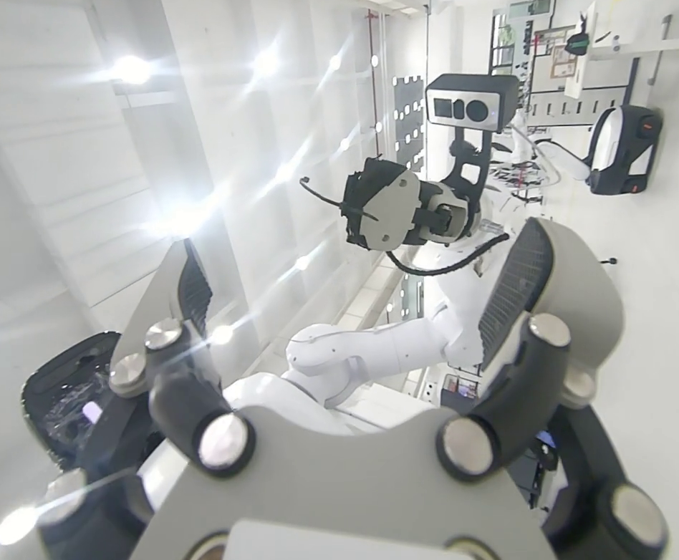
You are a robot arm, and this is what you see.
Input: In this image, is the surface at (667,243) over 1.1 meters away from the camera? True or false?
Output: True
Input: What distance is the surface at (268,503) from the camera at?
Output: Around 0.06 meters
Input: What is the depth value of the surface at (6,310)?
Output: Around 3.01 meters
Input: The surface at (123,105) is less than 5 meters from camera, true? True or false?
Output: True
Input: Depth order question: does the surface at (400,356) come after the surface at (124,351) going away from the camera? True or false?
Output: True
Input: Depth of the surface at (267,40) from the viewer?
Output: Around 3.92 meters
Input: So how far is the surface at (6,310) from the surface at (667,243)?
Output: Around 4.98 meters
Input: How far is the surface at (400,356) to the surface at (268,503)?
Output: Around 0.55 meters
